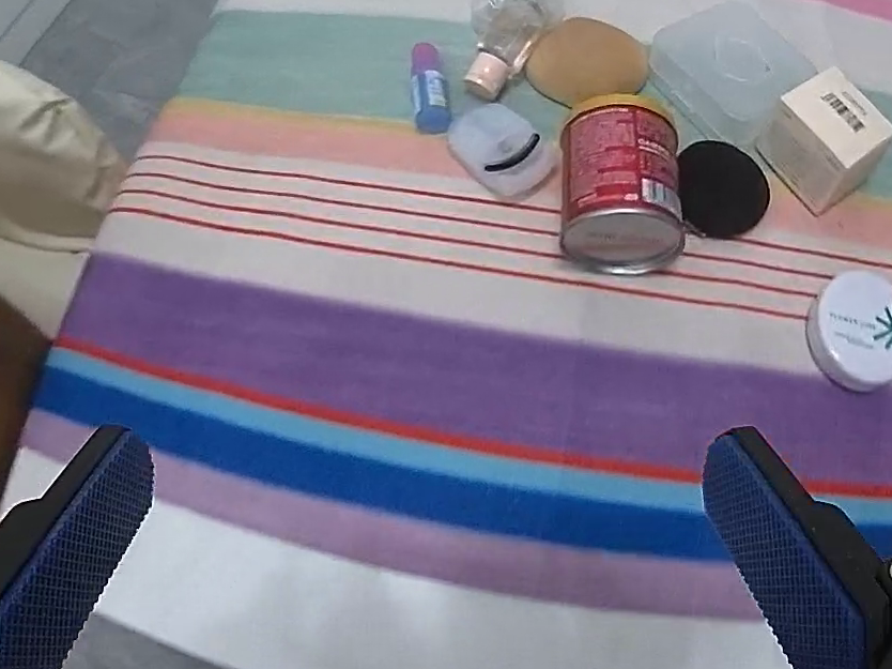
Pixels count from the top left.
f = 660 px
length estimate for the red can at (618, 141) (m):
0.08
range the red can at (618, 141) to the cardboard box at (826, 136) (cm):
11
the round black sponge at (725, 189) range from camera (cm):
30
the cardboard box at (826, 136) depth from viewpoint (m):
0.27
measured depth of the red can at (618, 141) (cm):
26
